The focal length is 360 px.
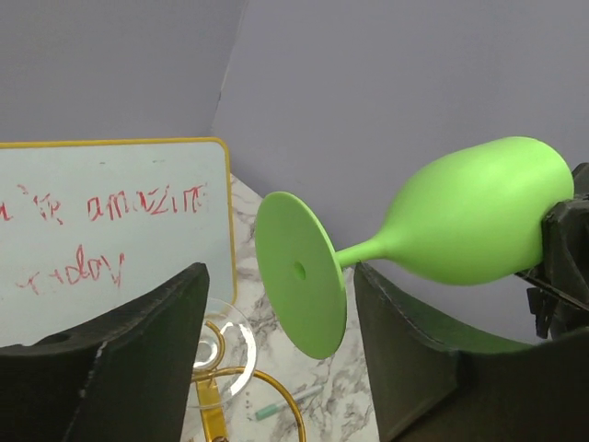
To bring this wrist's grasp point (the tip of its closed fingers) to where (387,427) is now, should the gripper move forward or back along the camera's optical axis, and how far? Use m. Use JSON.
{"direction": "back", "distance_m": 0.051}

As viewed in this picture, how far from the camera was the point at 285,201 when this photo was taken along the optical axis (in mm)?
147

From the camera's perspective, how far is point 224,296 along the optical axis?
0.592 m

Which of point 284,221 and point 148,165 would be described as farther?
point 148,165

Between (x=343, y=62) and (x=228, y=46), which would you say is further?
(x=228, y=46)

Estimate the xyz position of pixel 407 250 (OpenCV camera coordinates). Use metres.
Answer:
(0.055, 0.012, 0.180)

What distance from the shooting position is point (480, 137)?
23.17 inches

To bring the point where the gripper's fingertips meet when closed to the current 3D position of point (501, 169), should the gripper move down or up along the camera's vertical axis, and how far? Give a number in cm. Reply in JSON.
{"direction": "up", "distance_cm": 4.8}

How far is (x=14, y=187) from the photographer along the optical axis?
1.308 feet

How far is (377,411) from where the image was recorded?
11.0 centimetres

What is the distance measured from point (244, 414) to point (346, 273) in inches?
14.68

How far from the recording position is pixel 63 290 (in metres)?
0.448

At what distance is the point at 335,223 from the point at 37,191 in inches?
22.68

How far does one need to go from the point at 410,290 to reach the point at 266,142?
0.475 m

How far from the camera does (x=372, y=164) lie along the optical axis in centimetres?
71.8

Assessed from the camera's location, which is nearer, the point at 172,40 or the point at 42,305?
the point at 42,305

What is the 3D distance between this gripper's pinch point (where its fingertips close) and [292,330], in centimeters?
3.8

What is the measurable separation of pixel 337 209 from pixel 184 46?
0.444 metres

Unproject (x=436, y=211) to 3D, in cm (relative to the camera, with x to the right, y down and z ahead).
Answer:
(6.9, -0.7, 17.9)

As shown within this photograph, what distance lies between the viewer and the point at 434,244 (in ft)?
0.585

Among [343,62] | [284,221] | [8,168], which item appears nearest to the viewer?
[284,221]

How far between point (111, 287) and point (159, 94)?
37.4 cm

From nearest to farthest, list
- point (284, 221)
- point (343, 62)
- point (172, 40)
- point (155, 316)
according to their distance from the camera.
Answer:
point (155, 316) → point (284, 221) → point (172, 40) → point (343, 62)

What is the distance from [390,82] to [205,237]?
0.409m

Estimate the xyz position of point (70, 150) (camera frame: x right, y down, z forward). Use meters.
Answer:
(-0.270, -0.089, 0.424)

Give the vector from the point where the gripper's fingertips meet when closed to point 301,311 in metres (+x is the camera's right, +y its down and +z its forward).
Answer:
(0.008, 0.020, 0.013)

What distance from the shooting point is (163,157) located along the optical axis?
0.491 metres
